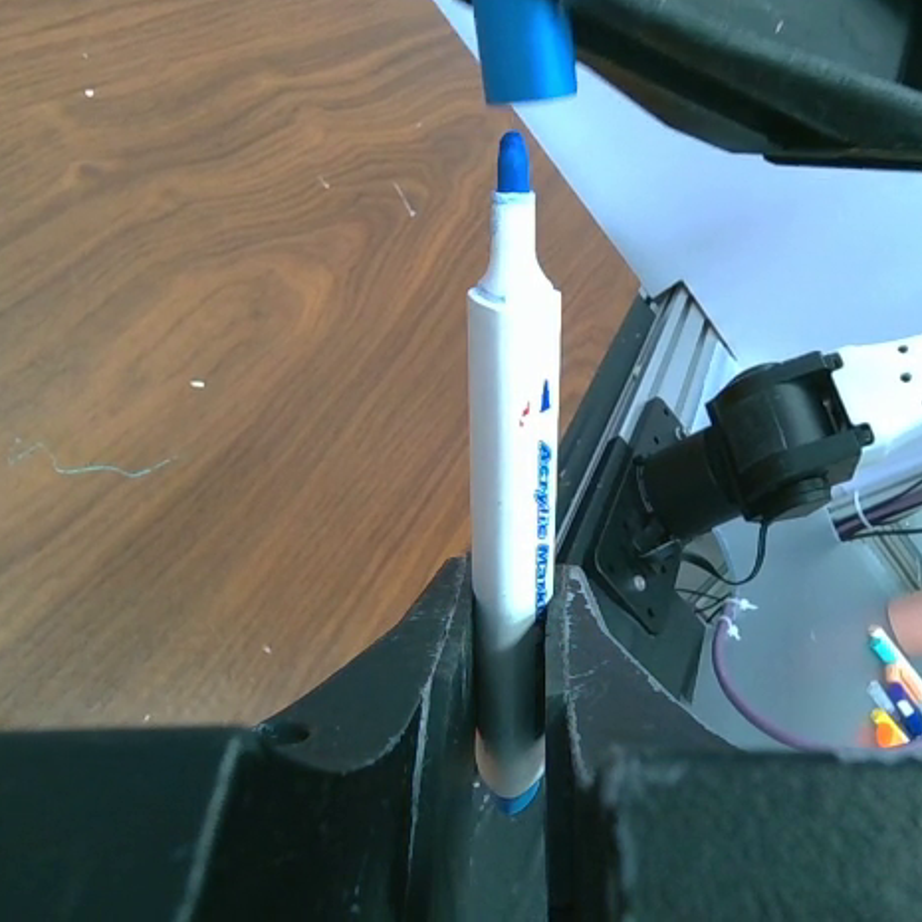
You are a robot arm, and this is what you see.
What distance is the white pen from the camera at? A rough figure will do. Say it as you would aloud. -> Eleven centimetres.
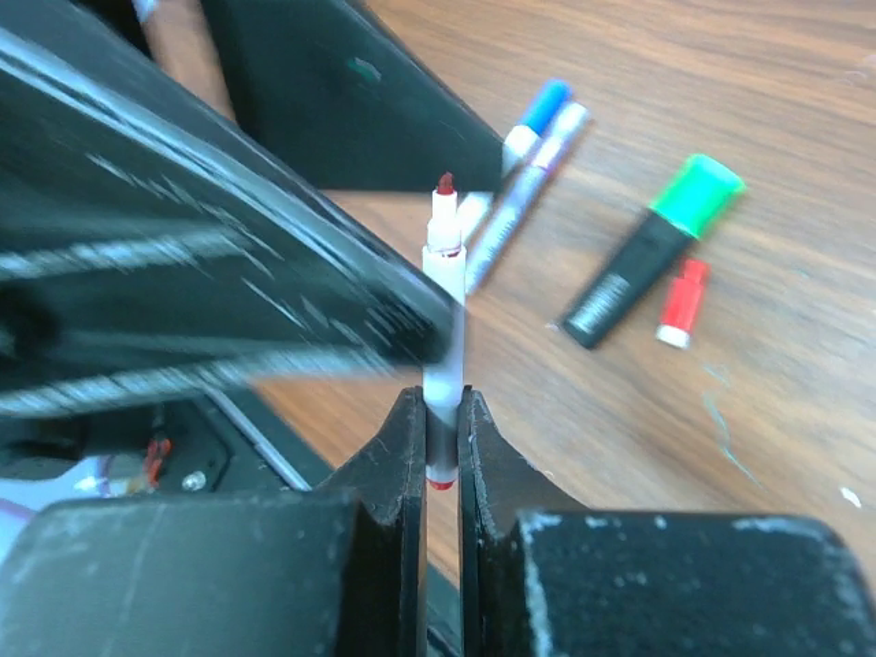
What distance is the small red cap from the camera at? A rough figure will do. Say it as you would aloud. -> Twenty-five centimetres.
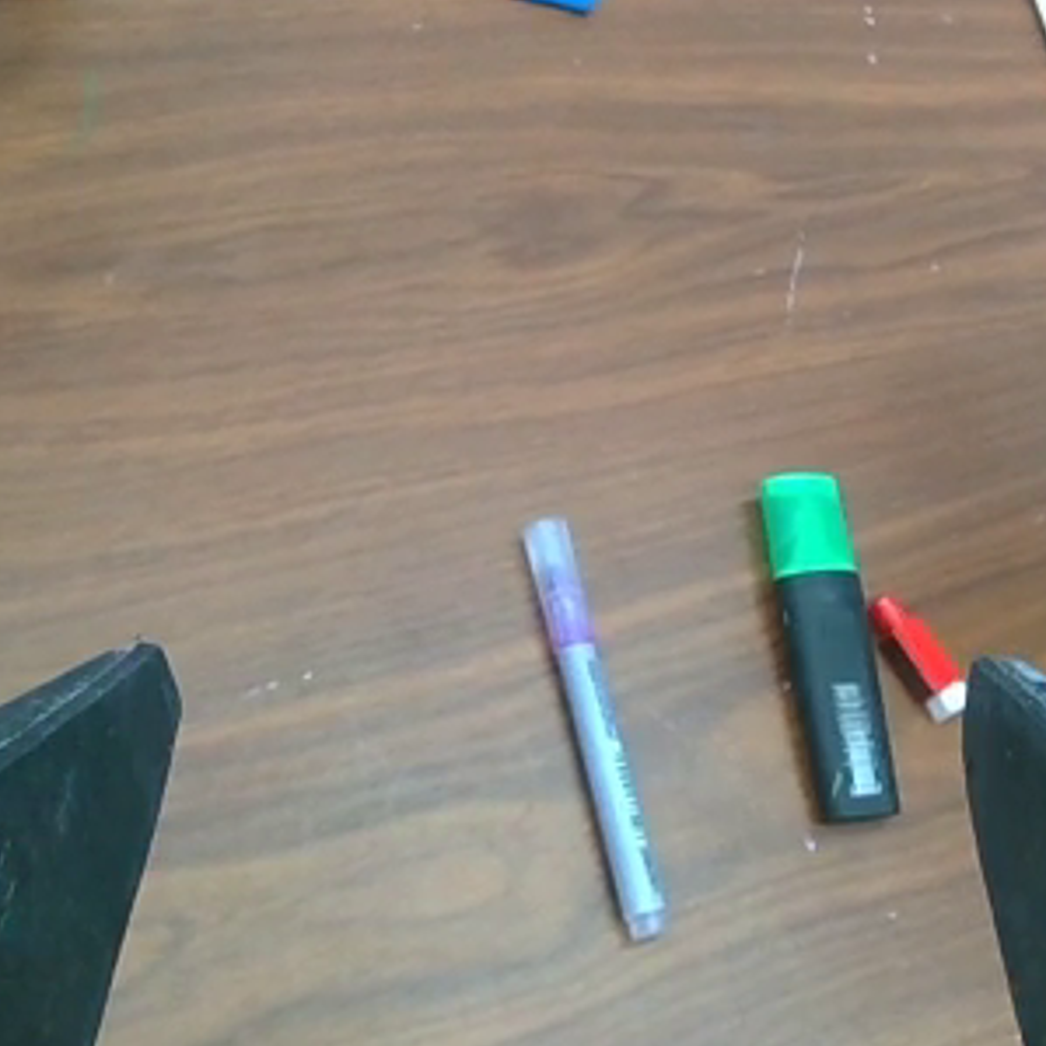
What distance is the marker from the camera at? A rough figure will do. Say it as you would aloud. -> Forty centimetres.
